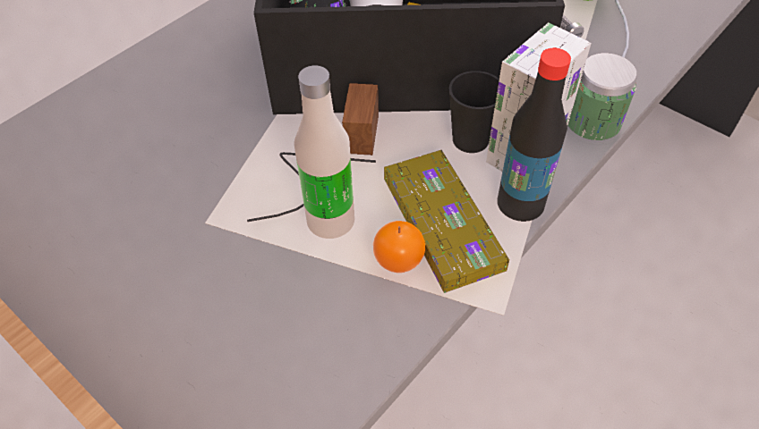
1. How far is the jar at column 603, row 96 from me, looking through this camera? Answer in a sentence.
The z-distance from the camera to the jar at column 603, row 96 is 0.858 m.
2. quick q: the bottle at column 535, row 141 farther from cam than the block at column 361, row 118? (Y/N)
N
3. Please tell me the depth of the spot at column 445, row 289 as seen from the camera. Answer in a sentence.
The spot at column 445, row 289 lies at roughly 0.768 m from the camera.
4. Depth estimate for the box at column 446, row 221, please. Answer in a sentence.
The range from the camera to the box at column 446, row 221 is 0.807 m.
